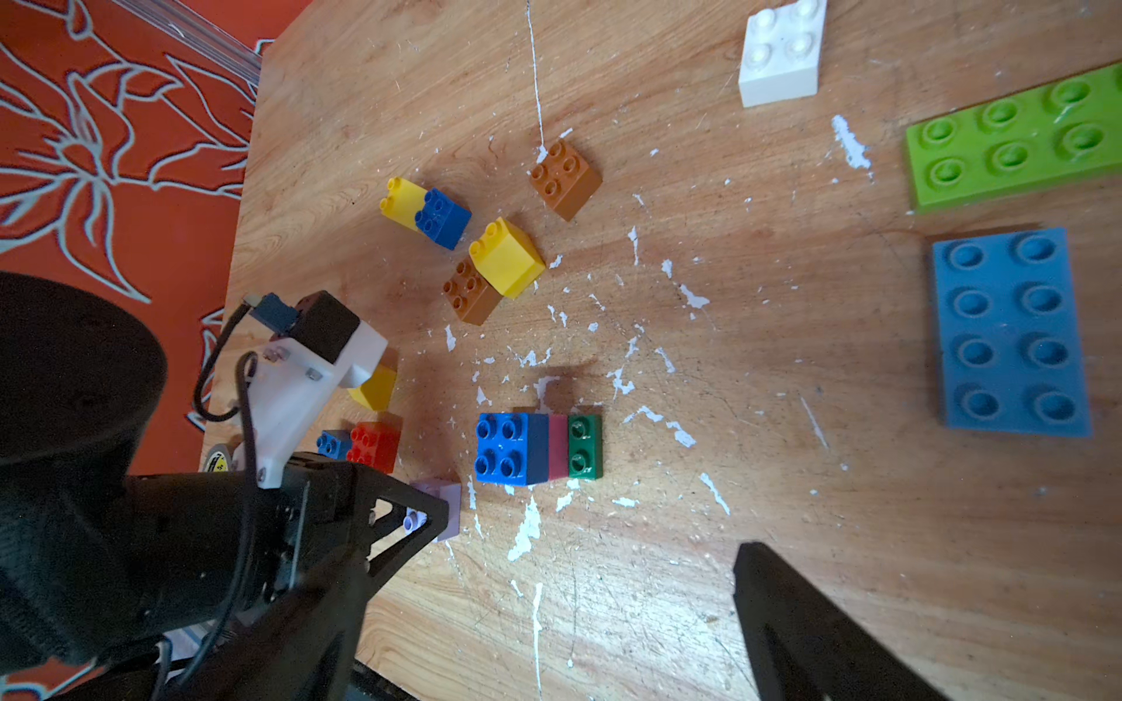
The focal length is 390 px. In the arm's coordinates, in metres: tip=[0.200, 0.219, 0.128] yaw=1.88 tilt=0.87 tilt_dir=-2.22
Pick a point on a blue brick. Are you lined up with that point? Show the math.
Blue brick: pixel (1011, 354)
Spot straight below the gripper: (687, 500)
Gap right in the image ≈ 0.113 m
Gap up in the image ≈ 0.054 m
Image right, in the arm's axes = (cos(yaw), sin(yaw)) = (cos(1.88), sin(1.88)) = (-0.304, 0.953)
Image up, in the arm's axes = (-sin(yaw), cos(yaw)) = (-0.953, -0.304)
Move = gap right × image right + gap up × image up = 0.113 × (-0.304, 0.953) + 0.054 × (-0.953, -0.304) = (-0.086, 0.091) m
Goal = tip + move = (0.200, 0.219) + (-0.086, 0.091) = (0.114, 0.310) m
Length of the move = √((-0.086)² + 0.091²) = 0.125 m
Lined up (within 0.02 m)? 0.125 ≥ 0.02, so no
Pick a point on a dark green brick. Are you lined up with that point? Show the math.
Dark green brick: pixel (586, 444)
Spot straight below the gripper: (687, 500)
Gap right in the image ≈ -0.049 m
Gap up in the image ≈ 0.023 m
Image right, in the arm's axes = (cos(yaw), sin(yaw)) = (cos(1.88), sin(1.88)) = (-0.304, 0.953)
Image up, in the arm's axes = (-sin(yaw), cos(yaw)) = (-0.953, -0.304)
Move = gap right × image right + gap up × image up = -0.049 × (-0.304, 0.953) + 0.023 × (-0.953, -0.304) = (-0.007, -0.054) m
Goal = tip + move = (0.200, 0.219) + (-0.007, -0.054) = (0.193, 0.165) m
Length of the move = √((-0.007)² + (-0.054)²) = 0.054 m
Lined up (within 0.02 m)? 0.054 ≥ 0.02, so no
